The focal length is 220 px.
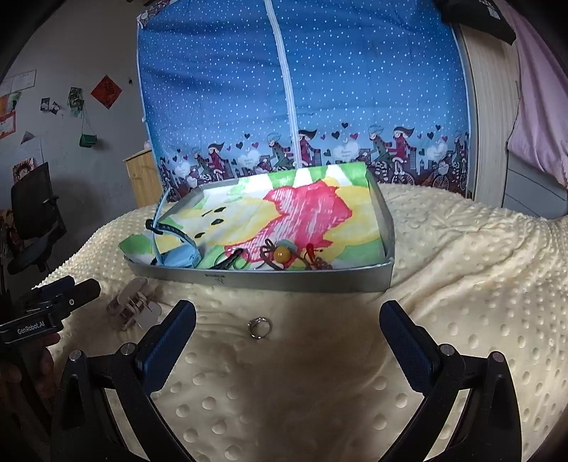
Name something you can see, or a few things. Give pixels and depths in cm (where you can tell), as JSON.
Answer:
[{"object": "small silver ring", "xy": [258, 326]}, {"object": "blue polka-dot wardrobe cover", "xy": [301, 89], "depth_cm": 66.5}, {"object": "amber bead", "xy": [282, 254], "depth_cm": 23.0}]

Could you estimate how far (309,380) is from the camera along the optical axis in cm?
13.1

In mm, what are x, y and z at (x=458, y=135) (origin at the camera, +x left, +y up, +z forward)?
(-691, 416, 589)

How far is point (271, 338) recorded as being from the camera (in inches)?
6.75

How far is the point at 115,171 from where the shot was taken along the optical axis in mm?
1698

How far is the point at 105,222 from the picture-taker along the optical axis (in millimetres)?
1659

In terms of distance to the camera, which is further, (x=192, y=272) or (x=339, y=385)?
(x=192, y=272)

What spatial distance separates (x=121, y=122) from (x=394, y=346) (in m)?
2.764

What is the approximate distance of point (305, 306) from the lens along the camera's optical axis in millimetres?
187

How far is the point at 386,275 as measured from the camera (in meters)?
0.164

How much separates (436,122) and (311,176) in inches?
25.41

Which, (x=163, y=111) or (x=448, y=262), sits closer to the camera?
(x=448, y=262)

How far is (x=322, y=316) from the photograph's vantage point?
0.174m

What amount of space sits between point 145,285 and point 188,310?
0.480 ft

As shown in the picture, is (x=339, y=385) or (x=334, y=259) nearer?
(x=339, y=385)

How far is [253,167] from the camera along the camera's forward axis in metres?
0.850

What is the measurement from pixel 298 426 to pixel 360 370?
59mm

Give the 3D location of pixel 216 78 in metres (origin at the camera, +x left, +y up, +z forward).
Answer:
(0.294, 0.684, 0.702)
